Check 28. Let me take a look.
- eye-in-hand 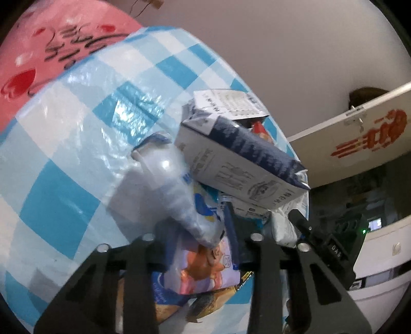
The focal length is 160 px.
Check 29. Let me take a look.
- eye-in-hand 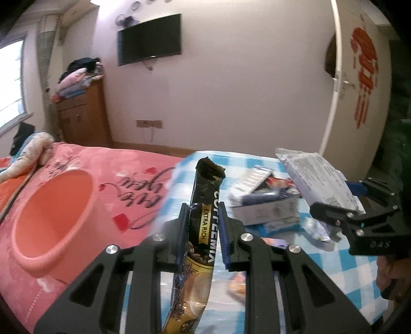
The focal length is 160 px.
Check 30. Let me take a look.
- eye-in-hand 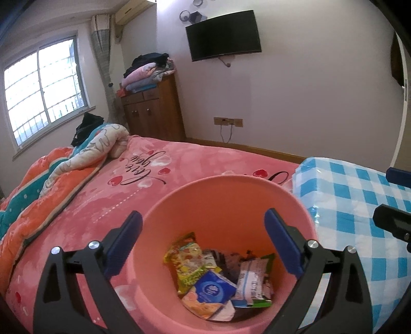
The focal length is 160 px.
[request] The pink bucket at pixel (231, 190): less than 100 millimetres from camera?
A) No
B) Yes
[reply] A) No
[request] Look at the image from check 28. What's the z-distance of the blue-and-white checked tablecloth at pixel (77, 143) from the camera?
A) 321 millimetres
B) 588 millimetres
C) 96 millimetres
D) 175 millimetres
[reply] C) 96 millimetres
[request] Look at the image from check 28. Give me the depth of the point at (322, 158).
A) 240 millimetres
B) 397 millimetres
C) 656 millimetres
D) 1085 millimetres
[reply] D) 1085 millimetres
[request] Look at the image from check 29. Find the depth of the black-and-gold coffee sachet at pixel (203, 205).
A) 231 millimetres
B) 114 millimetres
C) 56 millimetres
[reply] B) 114 millimetres
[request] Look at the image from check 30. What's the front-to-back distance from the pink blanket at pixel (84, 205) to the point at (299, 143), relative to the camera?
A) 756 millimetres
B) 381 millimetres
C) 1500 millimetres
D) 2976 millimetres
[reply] A) 756 millimetres
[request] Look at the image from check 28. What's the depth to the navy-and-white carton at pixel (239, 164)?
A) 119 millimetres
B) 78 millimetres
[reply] A) 119 millimetres
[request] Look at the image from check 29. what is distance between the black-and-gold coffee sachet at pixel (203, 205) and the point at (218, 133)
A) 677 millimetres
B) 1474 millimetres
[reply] B) 1474 millimetres
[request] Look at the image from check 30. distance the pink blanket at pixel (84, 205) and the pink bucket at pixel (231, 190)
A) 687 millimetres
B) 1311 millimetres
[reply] A) 687 millimetres
